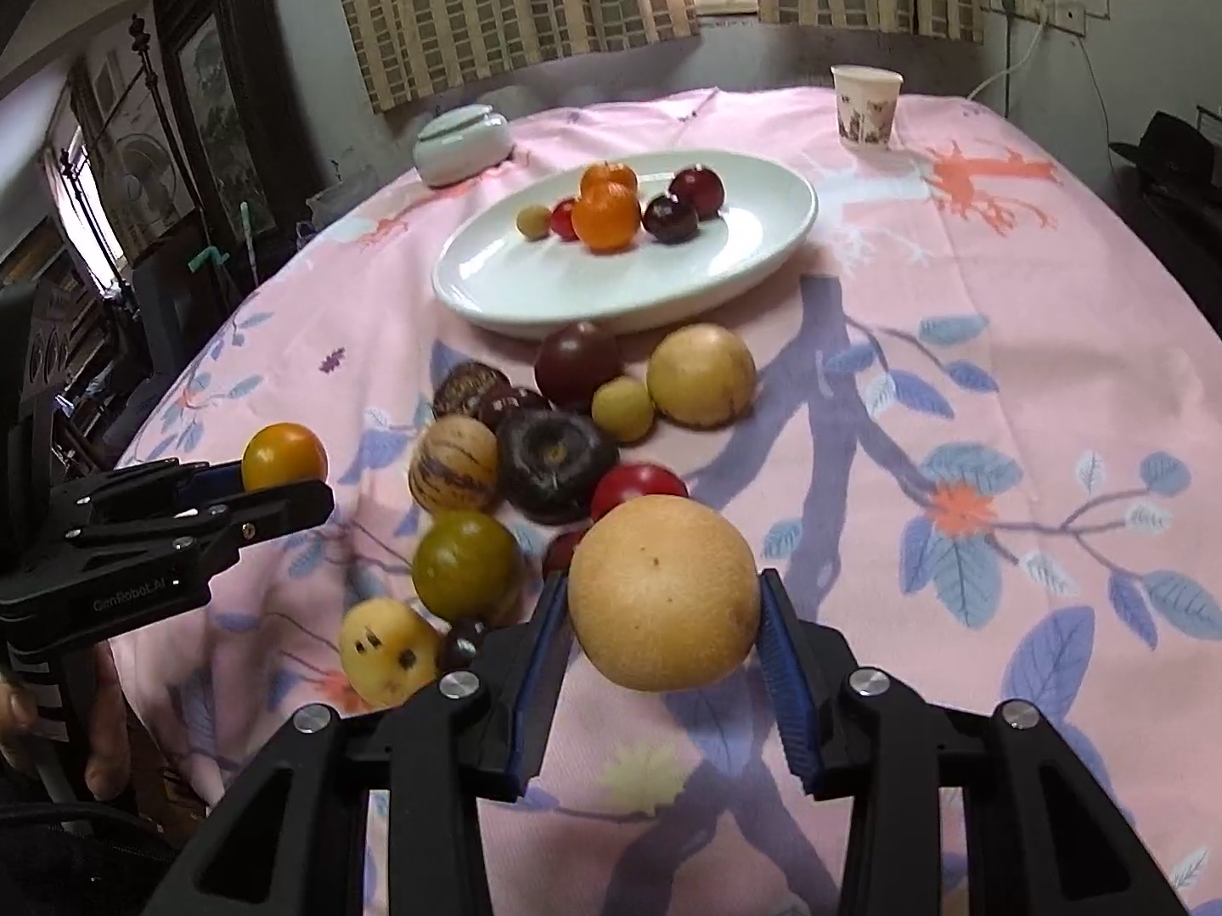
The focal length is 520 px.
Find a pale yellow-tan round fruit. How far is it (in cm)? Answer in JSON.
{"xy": [666, 601], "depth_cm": 9.5}
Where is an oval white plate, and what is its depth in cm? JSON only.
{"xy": [515, 287], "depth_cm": 32.0}
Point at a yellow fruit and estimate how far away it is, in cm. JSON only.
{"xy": [387, 643], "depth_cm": 13.7}
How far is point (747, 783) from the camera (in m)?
0.123
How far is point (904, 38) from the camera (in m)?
0.786
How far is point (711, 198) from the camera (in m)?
0.325
